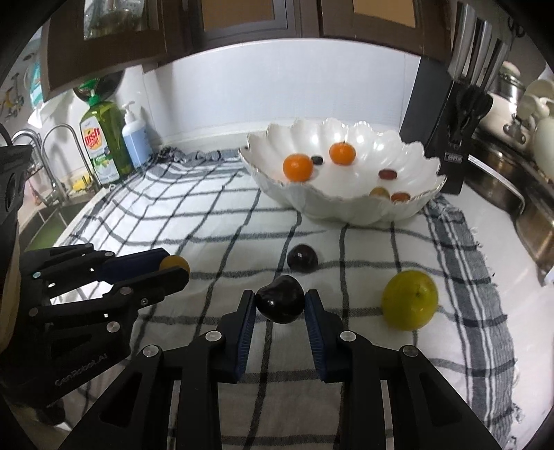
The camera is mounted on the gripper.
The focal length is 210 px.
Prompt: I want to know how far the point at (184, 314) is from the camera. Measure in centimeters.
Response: The point at (184, 314) lies at roughly 17.1cm from the camera.

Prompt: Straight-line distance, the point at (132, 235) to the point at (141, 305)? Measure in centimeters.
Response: In the real scene, the point at (132, 235) and the point at (141, 305) are separated by 21.6cm, point to point.

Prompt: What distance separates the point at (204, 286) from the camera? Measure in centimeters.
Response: The point at (204, 286) is at a depth of 19.4cm.

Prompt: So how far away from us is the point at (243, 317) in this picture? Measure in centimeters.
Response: From the viewpoint of this photo, the point at (243, 317) is 9.4cm away.

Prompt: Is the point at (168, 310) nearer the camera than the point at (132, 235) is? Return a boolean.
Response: True

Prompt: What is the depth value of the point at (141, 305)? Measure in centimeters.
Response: From the viewpoint of this photo, the point at (141, 305) is 9.9cm away.

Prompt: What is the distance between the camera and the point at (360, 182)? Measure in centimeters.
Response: The camera sees the point at (360, 182) at a depth of 30.1cm.

